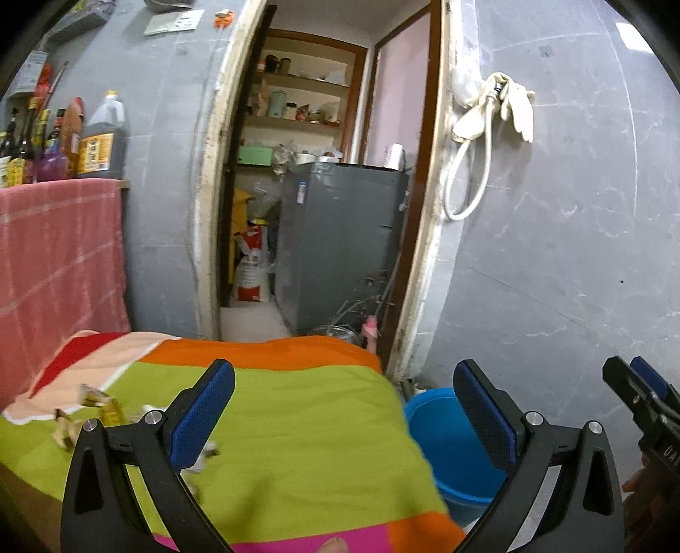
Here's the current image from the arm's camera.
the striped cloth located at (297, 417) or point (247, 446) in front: Point (247, 446).
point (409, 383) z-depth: 104.0 centimeters.
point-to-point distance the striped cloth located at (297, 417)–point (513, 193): 81.4 centimeters.
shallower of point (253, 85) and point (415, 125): Point (415, 125).
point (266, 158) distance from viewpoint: 157.6 centimeters.
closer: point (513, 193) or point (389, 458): Point (389, 458).
